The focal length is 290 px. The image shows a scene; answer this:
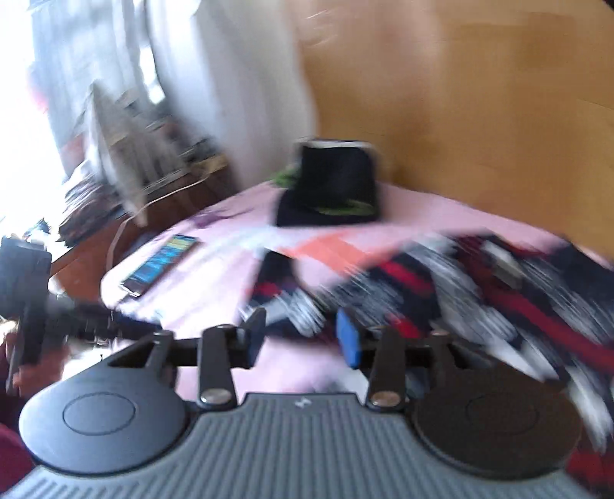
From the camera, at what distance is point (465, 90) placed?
29.3 cm

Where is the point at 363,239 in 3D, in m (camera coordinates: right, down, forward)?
(0.094, -0.017, 0.438)

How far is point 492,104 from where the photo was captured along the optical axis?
271 millimetres

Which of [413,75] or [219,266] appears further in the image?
[219,266]

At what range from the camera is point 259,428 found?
0.155 feet

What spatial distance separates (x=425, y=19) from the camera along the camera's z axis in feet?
0.870

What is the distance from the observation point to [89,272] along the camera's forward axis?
0.731 m

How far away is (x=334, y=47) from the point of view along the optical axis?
1.383ft

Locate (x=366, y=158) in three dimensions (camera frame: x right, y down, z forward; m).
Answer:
(0.113, -0.165, 0.489)

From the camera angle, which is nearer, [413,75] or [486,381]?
[486,381]

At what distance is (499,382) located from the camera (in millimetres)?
53

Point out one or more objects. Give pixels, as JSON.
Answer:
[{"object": "cluttered wooden side table", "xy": [126, 215]}]

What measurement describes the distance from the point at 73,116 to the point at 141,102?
1.287 ft

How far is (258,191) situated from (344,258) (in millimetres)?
362

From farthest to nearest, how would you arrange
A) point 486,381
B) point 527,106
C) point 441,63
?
point 441,63 > point 527,106 > point 486,381

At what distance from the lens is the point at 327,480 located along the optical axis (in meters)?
0.037

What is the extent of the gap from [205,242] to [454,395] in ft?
1.770

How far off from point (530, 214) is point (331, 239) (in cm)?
31.2
